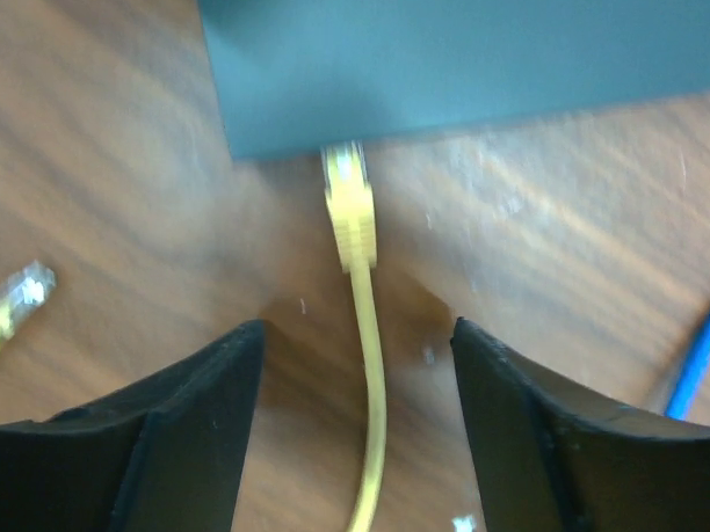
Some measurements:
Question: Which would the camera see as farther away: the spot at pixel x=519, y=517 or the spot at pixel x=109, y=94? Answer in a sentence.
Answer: The spot at pixel x=109, y=94 is more distant.

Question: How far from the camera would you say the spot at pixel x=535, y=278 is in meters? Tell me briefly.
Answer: 0.152 m or so.

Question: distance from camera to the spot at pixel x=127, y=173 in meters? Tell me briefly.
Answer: Approximately 0.141 m.

